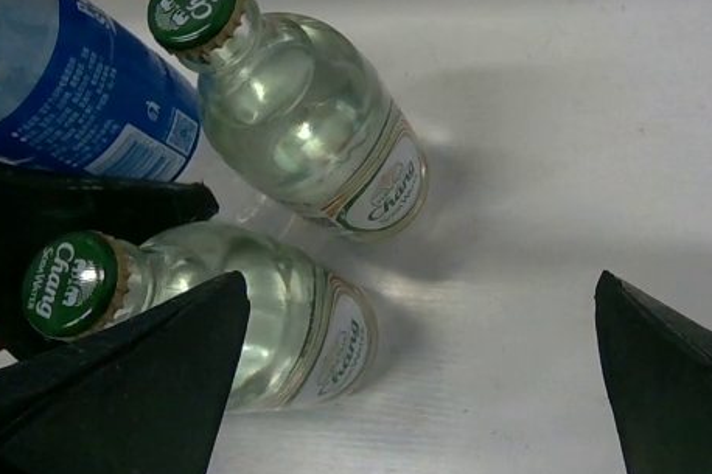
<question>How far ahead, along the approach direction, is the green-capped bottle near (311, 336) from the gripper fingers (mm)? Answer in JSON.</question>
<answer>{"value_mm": 19}</answer>
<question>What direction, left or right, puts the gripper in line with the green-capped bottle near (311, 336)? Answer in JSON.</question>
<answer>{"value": "left"}</answer>
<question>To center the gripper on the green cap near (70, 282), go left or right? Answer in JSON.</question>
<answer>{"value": "left"}</answer>
